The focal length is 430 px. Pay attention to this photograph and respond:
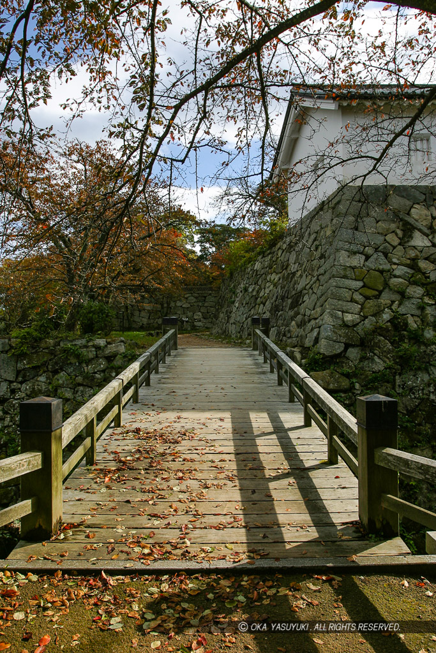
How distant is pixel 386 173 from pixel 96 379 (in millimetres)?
9182

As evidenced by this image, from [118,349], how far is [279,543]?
8.32 metres

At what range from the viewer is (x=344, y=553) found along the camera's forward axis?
2.99m

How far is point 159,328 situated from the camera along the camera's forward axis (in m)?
21.5

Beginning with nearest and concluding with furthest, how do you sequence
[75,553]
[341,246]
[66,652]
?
[66,652]
[75,553]
[341,246]

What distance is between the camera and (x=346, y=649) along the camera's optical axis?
7.16ft

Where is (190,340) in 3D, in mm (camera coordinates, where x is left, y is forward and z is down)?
(1132, 17656, 566)

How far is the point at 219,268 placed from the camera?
79.0ft

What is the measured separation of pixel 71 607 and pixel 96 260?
313 centimetres

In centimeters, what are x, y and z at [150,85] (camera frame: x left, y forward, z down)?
(63, 399, -225)

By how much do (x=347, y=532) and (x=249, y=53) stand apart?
4.62m

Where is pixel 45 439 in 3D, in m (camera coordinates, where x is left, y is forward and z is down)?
(1.27, 3.16, 0.84)

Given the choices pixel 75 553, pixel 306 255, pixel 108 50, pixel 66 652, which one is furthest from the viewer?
pixel 306 255

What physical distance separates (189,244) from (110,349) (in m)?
17.0

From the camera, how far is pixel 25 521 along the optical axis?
3184 mm

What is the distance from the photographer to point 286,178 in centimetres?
643

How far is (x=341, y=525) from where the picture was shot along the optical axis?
3.41 m

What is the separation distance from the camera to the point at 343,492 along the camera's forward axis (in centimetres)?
396

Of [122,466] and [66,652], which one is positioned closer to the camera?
[66,652]

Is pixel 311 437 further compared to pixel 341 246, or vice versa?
pixel 341 246

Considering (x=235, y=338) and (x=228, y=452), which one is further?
(x=235, y=338)

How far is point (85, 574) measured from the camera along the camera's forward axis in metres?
2.81

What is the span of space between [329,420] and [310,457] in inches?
24.2
